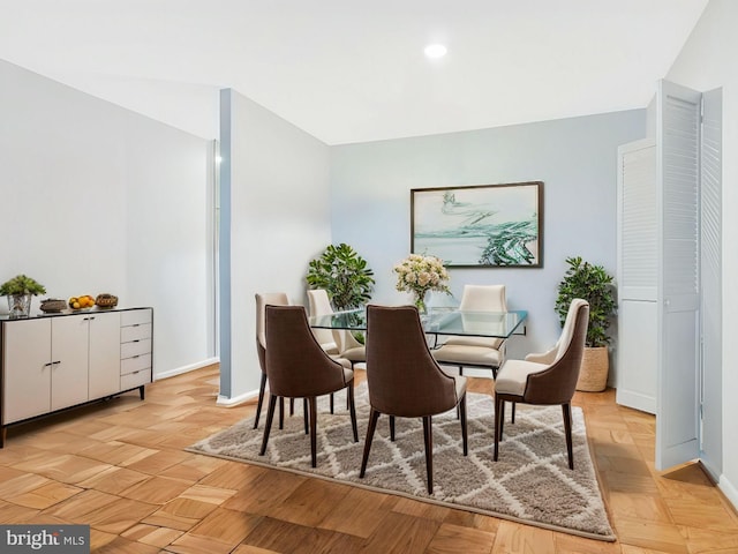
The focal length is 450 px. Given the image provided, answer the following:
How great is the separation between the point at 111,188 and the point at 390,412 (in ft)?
11.7

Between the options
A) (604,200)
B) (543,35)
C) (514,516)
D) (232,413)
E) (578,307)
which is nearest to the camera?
(514,516)

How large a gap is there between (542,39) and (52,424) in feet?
15.0

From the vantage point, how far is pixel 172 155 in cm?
502

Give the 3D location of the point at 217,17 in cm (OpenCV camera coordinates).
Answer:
(-97, -166, 285)

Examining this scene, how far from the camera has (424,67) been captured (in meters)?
3.56

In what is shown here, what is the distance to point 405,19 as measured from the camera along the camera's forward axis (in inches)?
112

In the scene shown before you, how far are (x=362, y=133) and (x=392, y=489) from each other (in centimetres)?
410

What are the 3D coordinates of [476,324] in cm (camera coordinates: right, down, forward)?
(73, 33, 303)

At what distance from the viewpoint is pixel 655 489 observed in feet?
7.71

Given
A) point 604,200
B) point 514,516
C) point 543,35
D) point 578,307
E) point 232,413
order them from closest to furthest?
point 514,516 < point 578,307 < point 543,35 < point 232,413 < point 604,200

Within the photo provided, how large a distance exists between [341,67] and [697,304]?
9.77 ft

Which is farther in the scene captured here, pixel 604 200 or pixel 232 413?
pixel 604 200

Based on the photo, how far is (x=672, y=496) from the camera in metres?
2.27

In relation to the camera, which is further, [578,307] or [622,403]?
[622,403]

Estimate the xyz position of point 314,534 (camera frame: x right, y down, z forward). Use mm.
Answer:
(-240, 1129, 1952)

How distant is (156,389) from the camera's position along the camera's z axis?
4.42 meters

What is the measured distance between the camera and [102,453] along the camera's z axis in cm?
285

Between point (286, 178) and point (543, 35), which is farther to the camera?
point (286, 178)

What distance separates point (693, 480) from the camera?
244 cm

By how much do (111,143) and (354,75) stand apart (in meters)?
2.46

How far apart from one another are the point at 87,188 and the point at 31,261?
2.73 ft

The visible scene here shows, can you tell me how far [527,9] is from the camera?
2.74m
